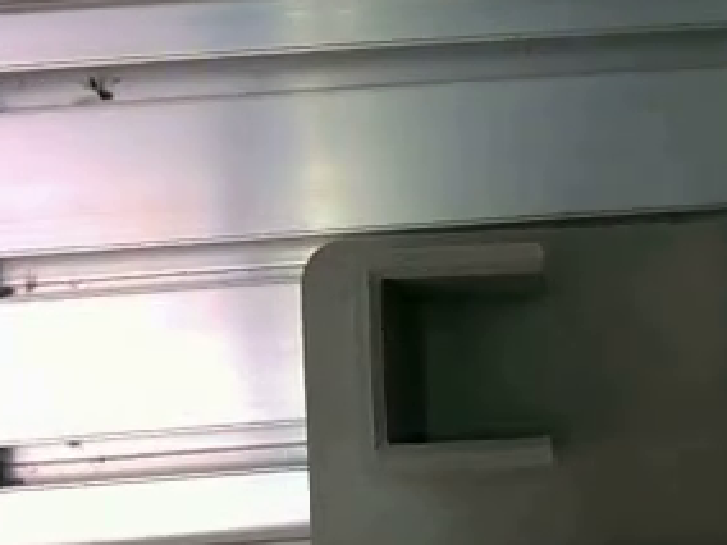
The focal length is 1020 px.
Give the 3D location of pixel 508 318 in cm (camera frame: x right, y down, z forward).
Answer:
(3.0, 1.0, 20.8)

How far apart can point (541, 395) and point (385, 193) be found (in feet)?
0.179

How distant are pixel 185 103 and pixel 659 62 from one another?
0.335ft

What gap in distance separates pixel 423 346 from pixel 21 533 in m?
0.094

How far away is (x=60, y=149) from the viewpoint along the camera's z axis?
0.230 m

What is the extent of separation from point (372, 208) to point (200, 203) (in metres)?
0.036

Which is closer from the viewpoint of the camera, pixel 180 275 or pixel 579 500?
pixel 579 500

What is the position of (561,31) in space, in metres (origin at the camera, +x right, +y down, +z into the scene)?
(0.043, -0.052, 0.223)

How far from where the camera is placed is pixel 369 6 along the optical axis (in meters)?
0.228

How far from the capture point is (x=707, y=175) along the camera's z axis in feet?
0.699

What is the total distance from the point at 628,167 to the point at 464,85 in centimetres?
3.9

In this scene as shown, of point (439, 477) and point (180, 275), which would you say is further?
point (180, 275)

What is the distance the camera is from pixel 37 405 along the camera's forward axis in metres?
0.223

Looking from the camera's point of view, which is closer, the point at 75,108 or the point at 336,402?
the point at 336,402

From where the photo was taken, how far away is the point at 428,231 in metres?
0.218

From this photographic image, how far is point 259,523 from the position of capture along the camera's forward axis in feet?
0.702

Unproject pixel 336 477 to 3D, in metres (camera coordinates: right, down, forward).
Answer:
(-0.005, 0.042, 0.207)

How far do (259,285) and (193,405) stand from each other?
0.029m

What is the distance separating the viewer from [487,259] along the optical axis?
0.173m

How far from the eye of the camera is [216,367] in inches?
8.62

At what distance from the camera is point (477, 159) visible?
0.219m
